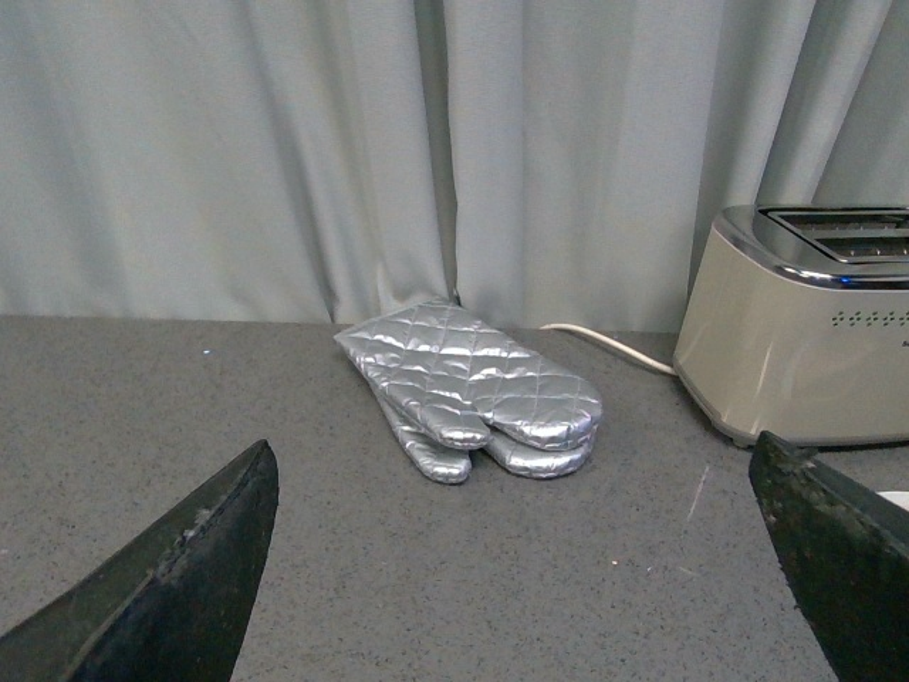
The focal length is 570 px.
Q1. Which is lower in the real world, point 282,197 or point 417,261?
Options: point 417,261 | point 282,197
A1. point 417,261

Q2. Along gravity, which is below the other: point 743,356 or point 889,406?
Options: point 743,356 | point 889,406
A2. point 889,406

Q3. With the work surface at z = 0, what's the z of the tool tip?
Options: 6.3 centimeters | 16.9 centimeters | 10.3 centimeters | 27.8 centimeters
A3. 27.8 centimeters

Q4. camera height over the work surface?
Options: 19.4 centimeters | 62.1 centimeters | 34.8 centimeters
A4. 34.8 centimeters

